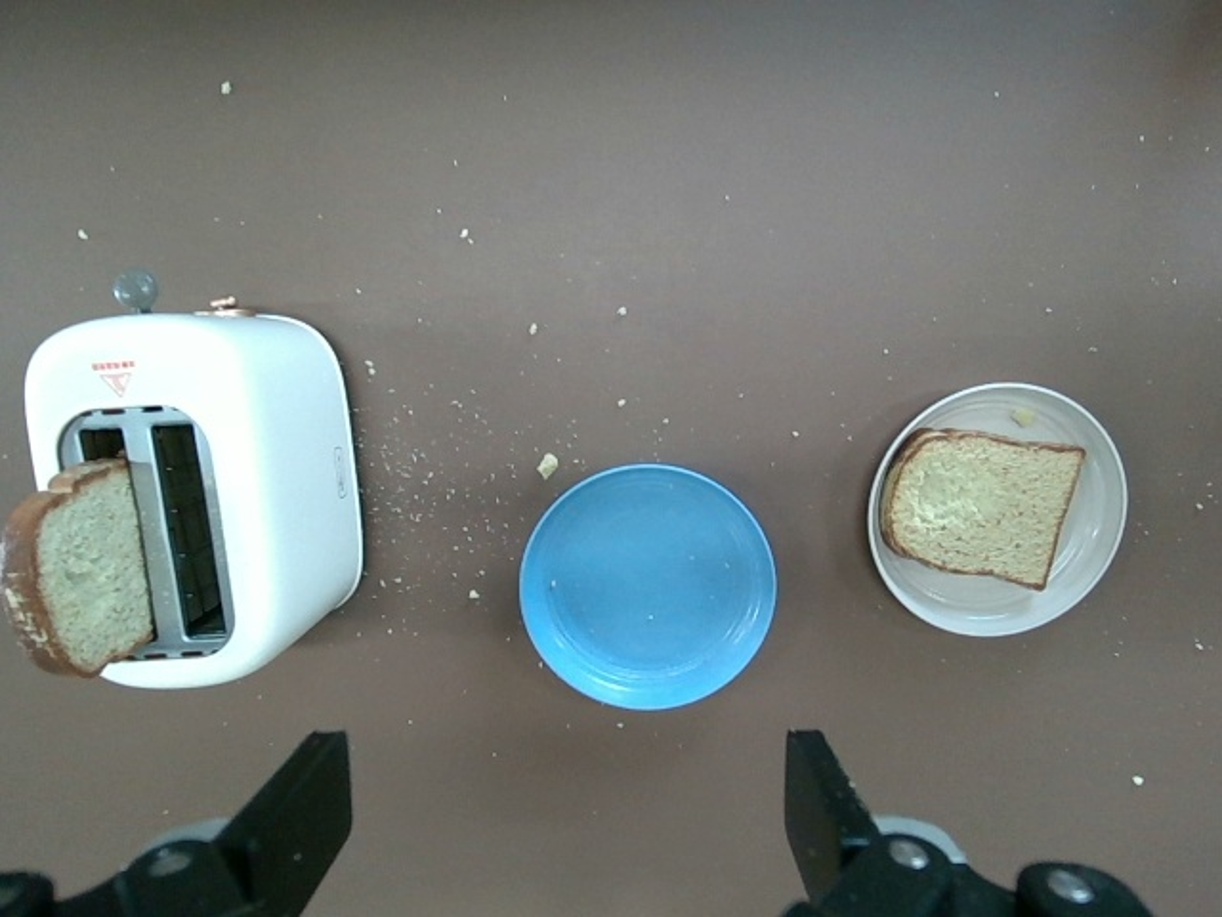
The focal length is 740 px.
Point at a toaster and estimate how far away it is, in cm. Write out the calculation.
Pixel: (222, 402)
Edge pixels: (172, 313), (227, 681)
Size in pixels = √((227 − 172)² + (681 − 313)²) = 372 px
True size ≈ 21.5 cm
Distance = focal length × true size ÷ size in pixels = 740 × 21.5 ÷ 372 = 42.8 cm
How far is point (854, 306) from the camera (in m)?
0.56
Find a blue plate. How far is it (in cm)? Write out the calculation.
Pixel: (646, 591)
Edge pixels: (559, 676), (736, 499)
Size in pixels = √((736 − 559)² + (676 − 499)²) = 250 px
True size ≈ 19.7 cm
Distance = focal length × true size ÷ size in pixels = 740 × 19.7 ÷ 250 = 58.3 cm
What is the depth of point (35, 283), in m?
0.56
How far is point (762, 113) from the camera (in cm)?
53.5
